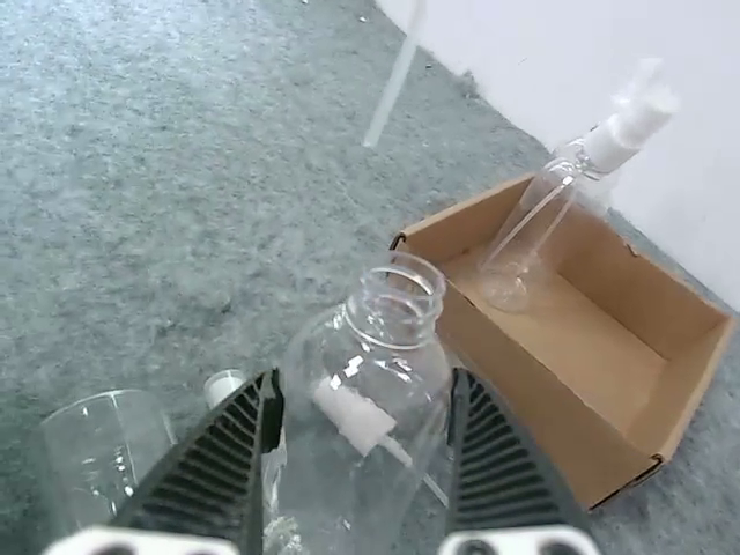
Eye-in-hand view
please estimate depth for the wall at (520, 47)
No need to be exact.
483 millimetres
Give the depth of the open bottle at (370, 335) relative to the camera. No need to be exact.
120 millimetres
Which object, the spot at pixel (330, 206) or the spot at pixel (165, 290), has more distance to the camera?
the spot at pixel (330, 206)
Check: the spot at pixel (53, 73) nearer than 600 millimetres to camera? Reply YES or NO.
YES
